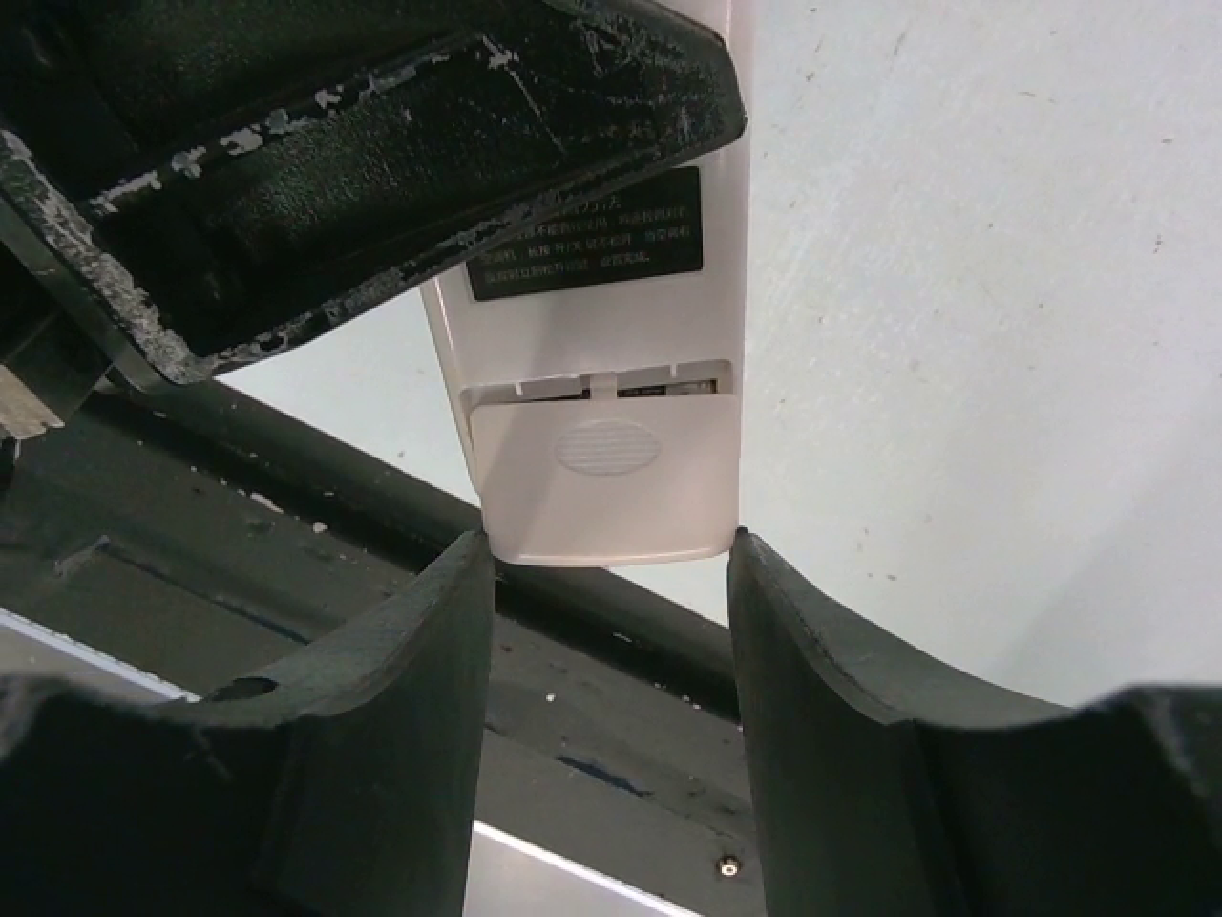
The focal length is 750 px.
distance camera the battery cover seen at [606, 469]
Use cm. About 14.1 cm from the camera.
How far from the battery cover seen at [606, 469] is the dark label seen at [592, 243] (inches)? Around 1.7 in, point to point.
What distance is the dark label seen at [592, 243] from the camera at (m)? Close to 0.117 m.
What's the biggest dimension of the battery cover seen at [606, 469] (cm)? 4.9 cm.
